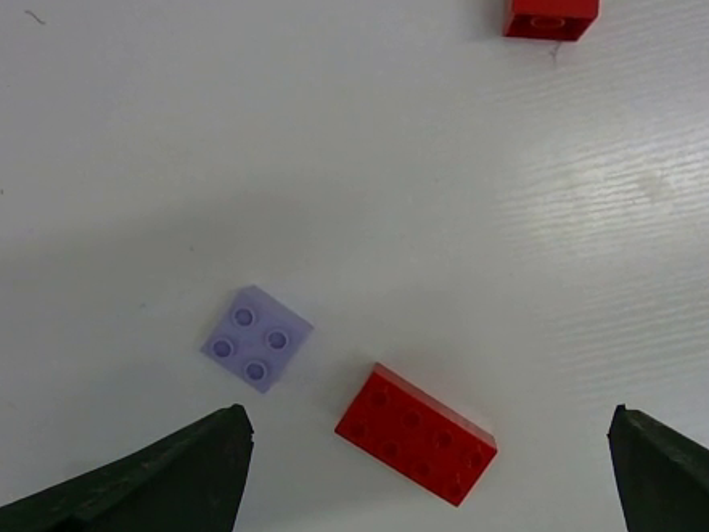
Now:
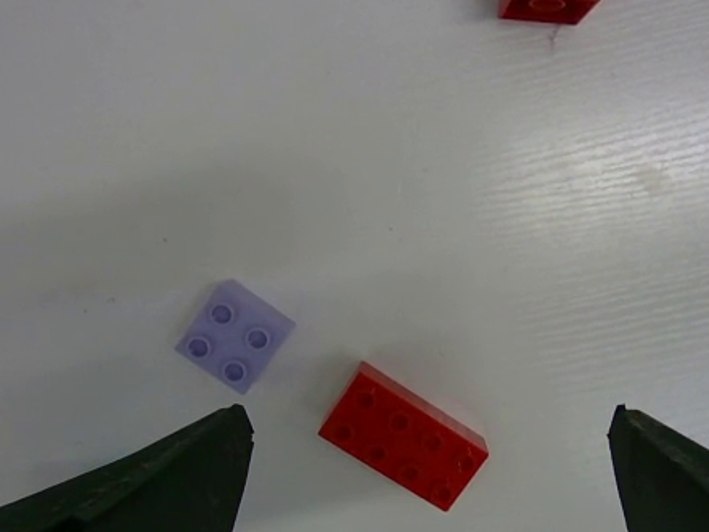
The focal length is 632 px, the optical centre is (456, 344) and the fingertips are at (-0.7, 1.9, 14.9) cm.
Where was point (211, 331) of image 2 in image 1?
[234, 333]
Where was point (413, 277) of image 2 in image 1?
[424, 282]
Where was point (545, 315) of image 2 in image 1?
[551, 318]
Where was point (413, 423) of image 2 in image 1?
[425, 421]
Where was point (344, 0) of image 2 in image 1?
[360, 22]
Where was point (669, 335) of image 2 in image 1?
[672, 336]
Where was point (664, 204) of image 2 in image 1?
[665, 210]
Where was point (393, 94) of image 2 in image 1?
[404, 109]
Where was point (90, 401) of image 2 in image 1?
[122, 400]
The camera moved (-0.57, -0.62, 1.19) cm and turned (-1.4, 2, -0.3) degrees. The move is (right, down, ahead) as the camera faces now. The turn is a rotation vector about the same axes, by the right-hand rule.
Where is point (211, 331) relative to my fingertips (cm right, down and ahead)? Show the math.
In image 1: (234, 333)
Lens distortion: small
Without the rotation = (234, 333) rotated by (1.4, -2, 0.3) degrees = (209, 316)
Shift in y = 316 - 331 = -15 px
Pixels from centre = 316 - 344 = -28 px
Depth = (focal length * move down - pixels from centre * move ahead) / shift = (632 * (-0.62) - (-28) * 1.19) / (-15) = (-391.84 - (-33.32)) / (-15) = -358.52 / (-15) = 23.9 cm
Right of the camera = (x - centre x) * depth / focal length = (211 - 456) * 23.9 / 632 = -9.3 cm
Down from the camera = (y - centre y) * depth / focal length = (331 - 344) * 23.9 / 632 = -0.5 cm
Offset = (right, down, depth) - fingertips = (-9.3, -0.5, 23.9) - (-0.7, 1.9, 14.9) = (-8.6, -2.4, 9.0) cm
If I closed now, would that point be between the fingertips? no
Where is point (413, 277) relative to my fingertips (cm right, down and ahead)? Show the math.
In image 1: (424, 282)
Lens distortion: small
Without the rotation = (424, 282) rotated by (1.4, -2, 0.3) degrees = (402, 266)
Shift in x = 402 - 413 = -11 px
Pixels from centre = 402 - 456 = -54 px
Depth = (focal length * move right - pixels from centre * move ahead) / shift = (632 * (-0.57) - (-54) * 1.19) / (-11) = (-360.24 - (-64.26)) / (-11) = -295.98 / (-11) = 26.9 cm
Right of the camera = (x - centre x) * depth / focal length = (413 - 456) * 26.9 / 632 = -1.8 cm
Down from the camera = (y - centre y) * depth / focal length = (277 - 344) * 26.9 / 632 = -2.9 cm
Offset = (right, down, depth) - fingertips = (-1.8, -2.9, 26.9) - (-0.7, 1.9, 14.9) = (-1.1, -4.8, 12.0) cm
If I closed now, would that point be between the fingertips? no
